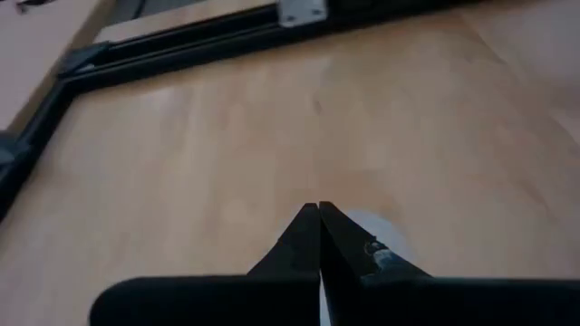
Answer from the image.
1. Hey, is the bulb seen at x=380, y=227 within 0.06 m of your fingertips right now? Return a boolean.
False
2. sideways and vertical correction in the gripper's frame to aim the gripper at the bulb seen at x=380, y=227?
0.047 m right / 0.048 m down
